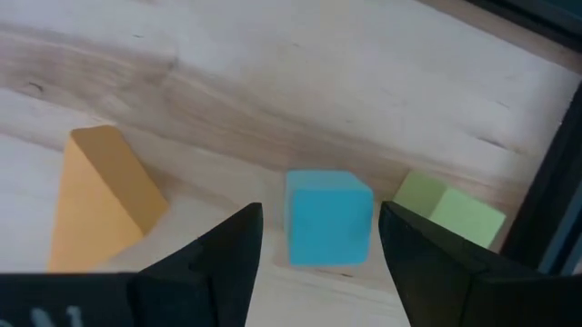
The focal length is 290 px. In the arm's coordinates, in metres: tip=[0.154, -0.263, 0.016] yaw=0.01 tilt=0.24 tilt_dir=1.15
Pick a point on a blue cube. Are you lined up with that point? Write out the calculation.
Blue cube: at (327, 216)
Going straight down, the gripper lands at: (323, 215)
Gap right in the image ~ -0.001 m
Gap up in the image ~ 0.003 m
Image right, in the arm's axes = (cos(yaw), sin(yaw)) = (cos(0.01), sin(0.01)) = (1.000, 0.010)
Image up, in the arm's axes = (-sin(yaw), cos(yaw)) = (-0.010, 1.000)
Move = gap right * image right + gap up * image up = -0.001 * (1.000, 0.010) + 0.003 * (-0.010, 1.000) = (-0.001, 0.003) m
New position = tip + move = (0.154, -0.263) + (-0.001, 0.003) = (0.153, -0.260) m
Length of the move = sqrt((-0.001)**2 + 0.003**2) = 0.003 m
Lined up (within 0.02 m)? 0.003 < 0.02, so yes
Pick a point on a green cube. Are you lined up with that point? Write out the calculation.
Green cube: at (450, 208)
Going straight down, the gripper lands at: (323, 215)
Gap right in the image ~ 0.047 m
Gap up in the image ~ 0.003 m
Image right, in the arm's axes = (cos(yaw), sin(yaw)) = (cos(0.01), sin(0.01)) = (1.000, 0.010)
Image up, in the arm's axes = (-sin(yaw), cos(yaw)) = (-0.010, 1.000)
Move = gap right * image right + gap up * image up = 0.047 * (1.000, 0.010) + 0.003 * (-0.010, 1.000) = (0.047, 0.003) m
New position = tip + move = (0.154, -0.263) + (0.047, 0.003) = (0.201, -0.260) m
Length of the move = sqrt(0.047**2 + 0.003**2) = 0.047 m
Lined up (within 0.02 m)? 0.047 >= 0.02, so no
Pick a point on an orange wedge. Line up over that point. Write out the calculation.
Orange wedge: at (103, 192)
Going straight down, the gripper lands at: (323, 215)
Gap right in the image ~ -0.075 m
Gap up in the image ~ 0.012 m
Image right, in the arm's axes = (cos(yaw), sin(yaw)) = (cos(0.01), sin(0.01)) = (1.000, 0.010)
Image up, in the arm's axes = (-sin(yaw), cos(yaw)) = (-0.010, 1.000)
Move = gap right * image right + gap up * image up = -0.075 * (1.000, 0.010) + 0.012 * (-0.010, 1.000) = (-0.075, 0.011) m
New position = tip + move = (0.154, -0.263) + (-0.075, 0.011) = (0.079, -0.252) m
Length of the move = sqrt((-0.075)**2 + 0.011**2) = 0.076 m
Lined up before the move (within 0.02 m)? 0.076 >= 0.02, so no
